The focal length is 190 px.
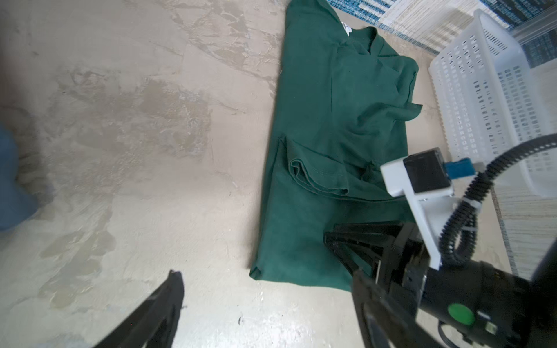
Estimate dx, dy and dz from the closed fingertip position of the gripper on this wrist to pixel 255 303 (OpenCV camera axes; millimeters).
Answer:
(-14, 87, 118)

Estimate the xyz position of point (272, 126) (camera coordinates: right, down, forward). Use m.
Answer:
(0.005, -0.055, 0.269)

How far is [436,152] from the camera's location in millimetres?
159

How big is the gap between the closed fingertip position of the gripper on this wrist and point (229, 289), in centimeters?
13.6

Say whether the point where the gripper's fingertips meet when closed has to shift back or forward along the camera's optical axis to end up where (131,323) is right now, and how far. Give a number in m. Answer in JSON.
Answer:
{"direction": "back", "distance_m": 0.028}

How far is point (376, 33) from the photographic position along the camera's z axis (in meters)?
0.397

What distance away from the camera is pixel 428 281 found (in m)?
0.168

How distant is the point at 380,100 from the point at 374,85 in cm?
2.9

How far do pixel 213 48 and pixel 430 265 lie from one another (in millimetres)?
318

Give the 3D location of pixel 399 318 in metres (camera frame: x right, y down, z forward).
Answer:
(0.044, 0.047, 0.066)

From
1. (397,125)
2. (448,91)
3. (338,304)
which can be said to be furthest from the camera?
(448,91)

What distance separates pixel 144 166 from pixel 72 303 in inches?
4.59

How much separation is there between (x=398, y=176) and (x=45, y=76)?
334 millimetres

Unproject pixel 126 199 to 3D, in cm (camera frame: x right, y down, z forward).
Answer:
(-13.6, 2.8, 18.5)

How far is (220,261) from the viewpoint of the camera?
207 mm

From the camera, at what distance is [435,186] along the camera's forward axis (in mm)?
157

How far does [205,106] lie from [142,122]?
6.9 centimetres

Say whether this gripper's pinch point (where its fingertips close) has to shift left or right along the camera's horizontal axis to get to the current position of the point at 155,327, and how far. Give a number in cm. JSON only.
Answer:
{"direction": "left", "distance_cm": 4.2}

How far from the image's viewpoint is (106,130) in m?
0.190

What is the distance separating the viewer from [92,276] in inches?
6.50

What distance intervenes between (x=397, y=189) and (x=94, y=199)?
0.894ft

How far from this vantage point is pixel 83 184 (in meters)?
0.175

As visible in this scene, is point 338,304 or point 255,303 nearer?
point 255,303

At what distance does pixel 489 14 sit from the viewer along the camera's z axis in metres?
0.415

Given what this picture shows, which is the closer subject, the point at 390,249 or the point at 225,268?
the point at 390,249

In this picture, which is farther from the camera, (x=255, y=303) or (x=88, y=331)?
(x=255, y=303)

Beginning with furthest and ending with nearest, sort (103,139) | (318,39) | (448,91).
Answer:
(448,91) → (318,39) → (103,139)
